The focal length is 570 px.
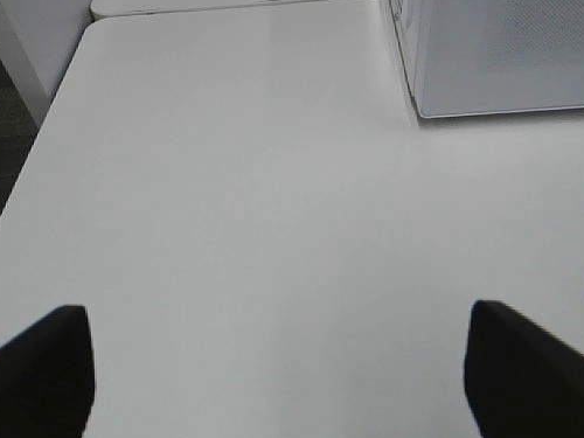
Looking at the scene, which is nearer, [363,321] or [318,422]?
[318,422]

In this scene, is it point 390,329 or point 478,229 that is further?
point 478,229

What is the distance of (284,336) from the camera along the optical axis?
393 mm

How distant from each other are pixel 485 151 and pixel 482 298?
0.463 feet

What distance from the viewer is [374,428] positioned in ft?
1.148

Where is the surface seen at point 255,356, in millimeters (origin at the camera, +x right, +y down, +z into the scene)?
(-24, 91, 386)

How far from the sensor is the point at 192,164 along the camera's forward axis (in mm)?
511

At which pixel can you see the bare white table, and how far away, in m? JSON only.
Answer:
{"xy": [259, 173], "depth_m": 0.496}

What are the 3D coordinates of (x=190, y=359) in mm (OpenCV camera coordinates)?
(-67, 93, 389)

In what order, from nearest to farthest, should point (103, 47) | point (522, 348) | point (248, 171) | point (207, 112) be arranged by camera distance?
1. point (522, 348)
2. point (248, 171)
3. point (207, 112)
4. point (103, 47)

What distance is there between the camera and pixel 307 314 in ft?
1.322

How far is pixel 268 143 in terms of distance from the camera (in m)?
0.520

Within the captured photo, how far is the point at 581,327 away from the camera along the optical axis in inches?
14.92

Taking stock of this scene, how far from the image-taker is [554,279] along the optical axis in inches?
15.84

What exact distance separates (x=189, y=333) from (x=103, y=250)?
110 mm

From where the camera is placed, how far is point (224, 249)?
17.57 inches

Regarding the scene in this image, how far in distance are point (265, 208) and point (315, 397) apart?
16.3 cm

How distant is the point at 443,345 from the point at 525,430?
0.289 m
